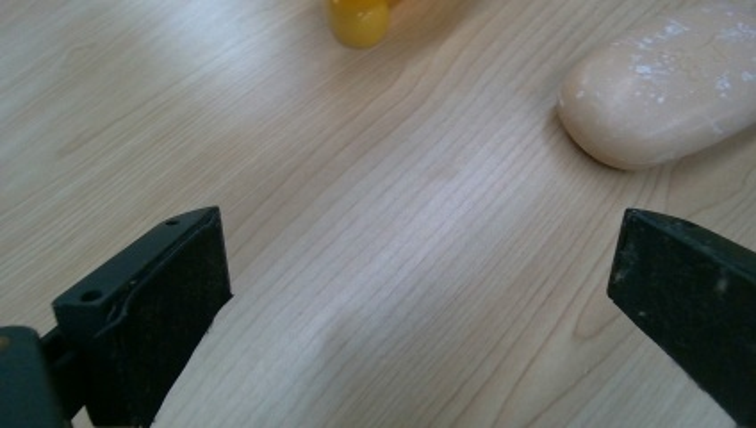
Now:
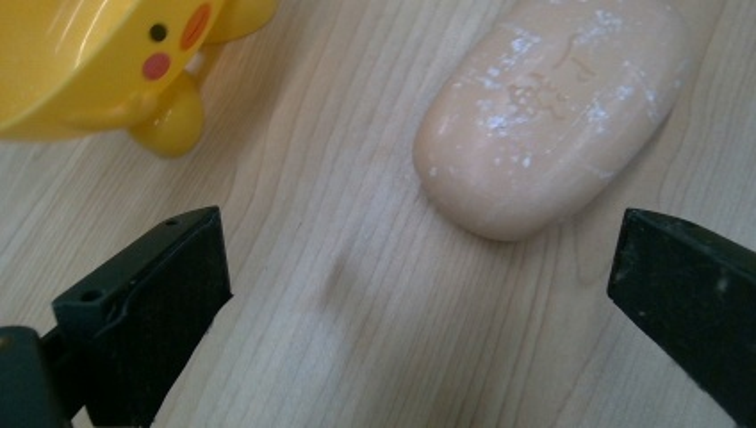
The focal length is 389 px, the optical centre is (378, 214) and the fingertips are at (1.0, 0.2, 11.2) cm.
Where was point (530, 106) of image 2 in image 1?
[672, 66]
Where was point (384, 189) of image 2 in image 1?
[520, 115]
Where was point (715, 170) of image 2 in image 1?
out of view
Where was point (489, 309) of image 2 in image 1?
[585, 217]
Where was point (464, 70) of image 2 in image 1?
[623, 36]
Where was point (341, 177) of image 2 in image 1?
[488, 97]
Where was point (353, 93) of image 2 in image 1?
[513, 46]
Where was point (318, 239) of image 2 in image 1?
[457, 133]
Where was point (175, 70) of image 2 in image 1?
out of view
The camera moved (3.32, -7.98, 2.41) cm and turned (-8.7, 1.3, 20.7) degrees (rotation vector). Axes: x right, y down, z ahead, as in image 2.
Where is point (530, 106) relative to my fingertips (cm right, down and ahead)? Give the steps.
In image 1: (672, 66)
Lens distortion: small
With the camera's turn undone = (672, 66) rotated by (8.7, -1.3, -20.7) degrees = (598, -106)
Parallax in y = -106 - 106 = -212 px
Pixels from centre = -106 - 214 = -320 px
Depth = (focal length × move down - pixels from centre × move ahead) / parallax = (389 × (-7.98) - (-320) × 2.41) / (-212) = (-3104.22 - (-771.2)) / (-212) = -2333.02 / (-212) = 11.0 cm
Right of the camera = (x - centre x) × depth / focal length = (530 - 378) × 11.0 / 389 = 4.3 cm
Down from the camera = (y - centre y) × depth / focal length = (106 - 214) × 11.0 / 389 = -3.1 cm
From the fingertips = (right, down, depth) - fingertips = (4.3, -3.1, 11.0) - (1.0, 0.2, 11.2) = (3.3, -3.3, -0.2) cm
Would closing now pinch that exact spot? no
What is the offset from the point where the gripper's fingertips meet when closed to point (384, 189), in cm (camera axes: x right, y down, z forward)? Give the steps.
In image 1: (520, 115)
Lens distortion: small
With the camera's turn undone = (520, 115) rotated by (8.7, -1.3, -20.7) degrees = (461, 5)
Parallax in y = 5 - 189 = -184 px
Pixels from centre = 5 - 214 = -209 px
Depth = (focal length × move down - pixels from centre × move ahead) / parallax = (389 × (-7.98) - (-209) × 2.41) / (-184) = (-3104.22 - (-503.69)) / (-184) = -2600.53 / (-184) = 14.1 cm
Right of the camera = (x - centre x) × depth / focal length = (384 - 378) × 14.1 / 389 = 0.2 cm
Down from the camera = (y - centre y) × depth / focal length = (189 - 214) × 14.1 / 389 = -0.9 cm
From the fingertips = (right, down, depth) - fingertips = (0.2, -0.9, 14.1) - (1.0, 0.2, 11.2) = (-0.8, -1.1, 2.9) cm
Would closing now pinch that exact spot? no
